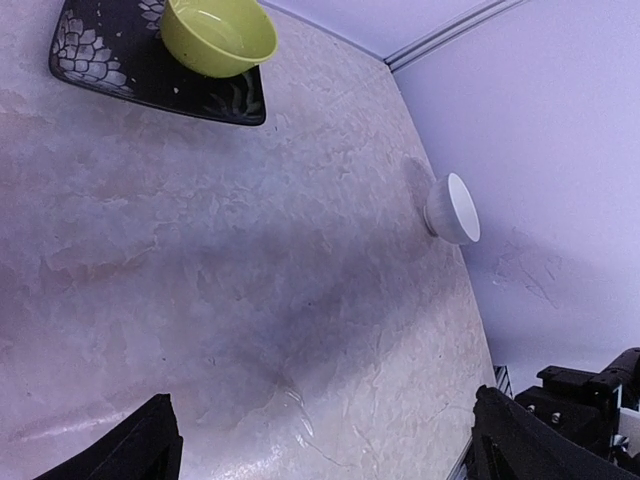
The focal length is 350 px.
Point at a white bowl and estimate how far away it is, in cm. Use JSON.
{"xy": [450, 212], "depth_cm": 49.4}
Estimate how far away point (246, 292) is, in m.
0.27
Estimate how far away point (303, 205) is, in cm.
34.6
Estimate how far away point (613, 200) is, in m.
0.51
